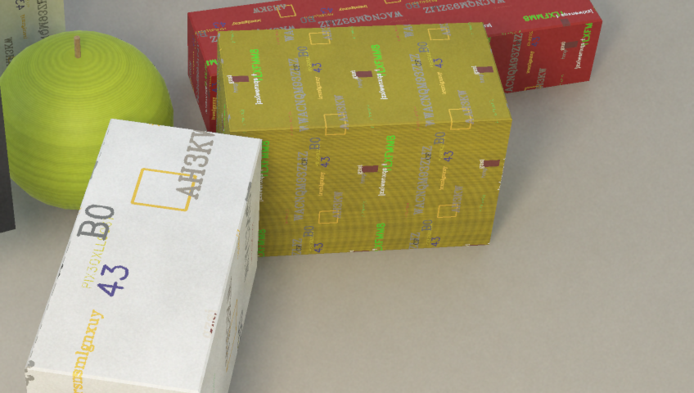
Of the point at (x=209, y=364) and the point at (x=226, y=43), the more remote from the camera is the point at (x=226, y=43).
Of the point at (x=251, y=230) and the point at (x=168, y=79), the more remote from the camera is the point at (x=168, y=79).
The box at (x=368, y=134) is at a depth of 67 centimetres.
The point at (x=416, y=41) has a depth from the camera of 71 centimetres.
